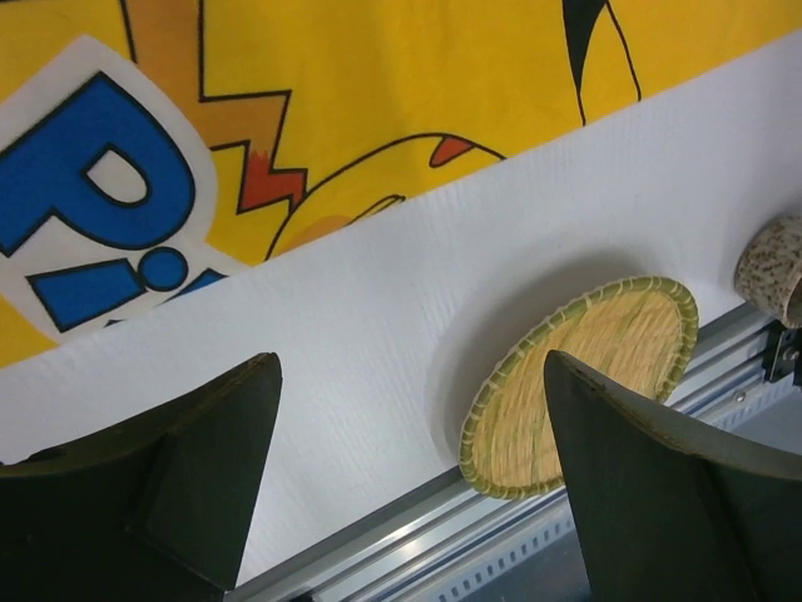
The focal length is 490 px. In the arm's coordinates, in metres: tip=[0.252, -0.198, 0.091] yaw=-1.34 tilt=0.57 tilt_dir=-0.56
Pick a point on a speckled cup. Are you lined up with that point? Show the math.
Speckled cup: at (770, 264)
Spot straight below the gripper: (338, 270)
Gap right in the image ~ 0.290 m
Gap up in the image ~ -0.044 m
Image right, in the arm's axes = (cos(yaw), sin(yaw)) = (cos(-1.34), sin(-1.34)) = (0.229, -0.973)
Image up, in the arm's axes = (-sin(yaw), cos(yaw)) = (0.973, 0.229)
Move = gap right * image right + gap up * image up = 0.290 * (0.229, -0.973) + (-0.044) * (0.973, 0.229) = (0.024, -0.292) m
Target = tip + move = (0.252, -0.198) + (0.024, -0.292) = (0.276, -0.490) m
Distance to move = sqrt(0.024**2 + (-0.292)**2) = 0.293 m
Lined up (within 0.02 m)? 0.293 >= 0.02, so no
